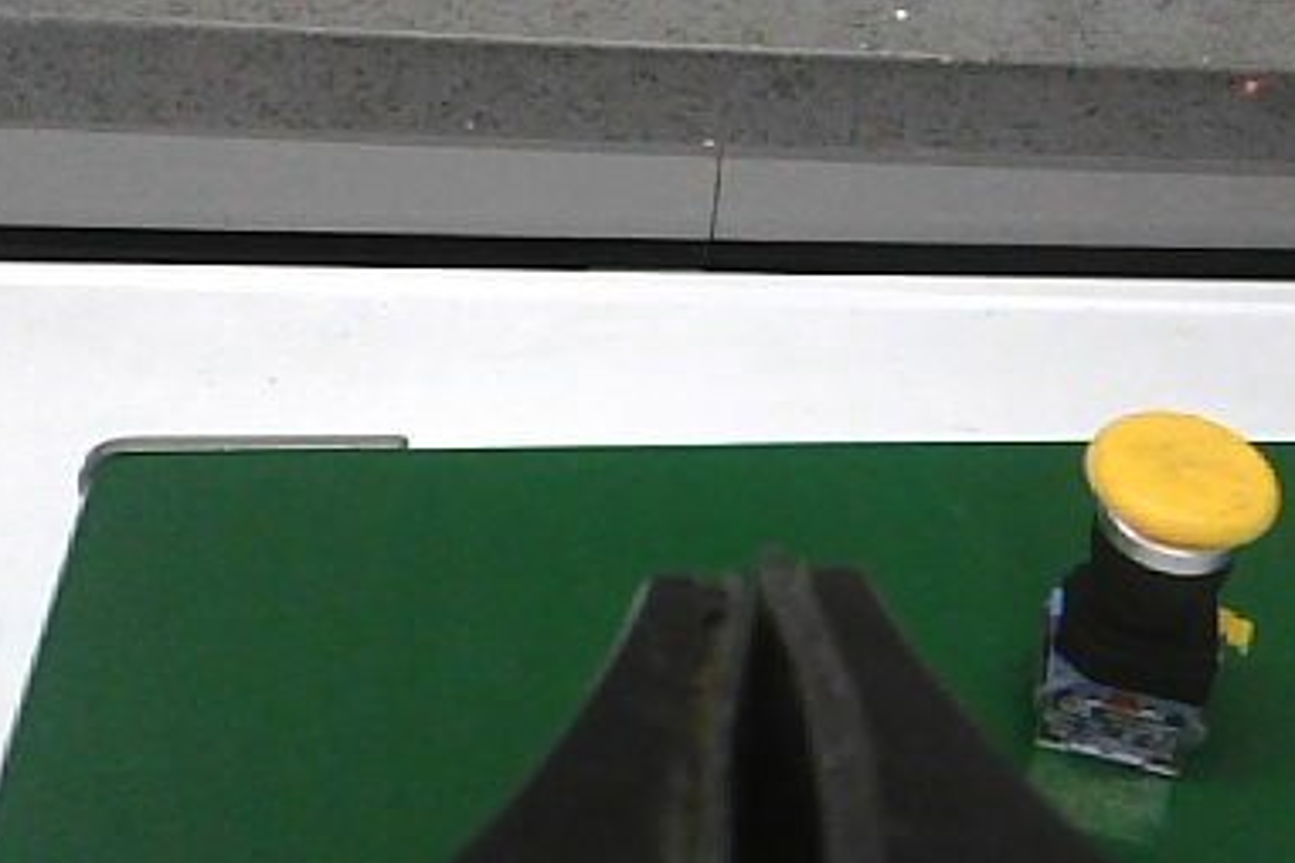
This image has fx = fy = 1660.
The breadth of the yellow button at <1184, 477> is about 4 centimeters.
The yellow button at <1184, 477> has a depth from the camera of 34 centimeters.
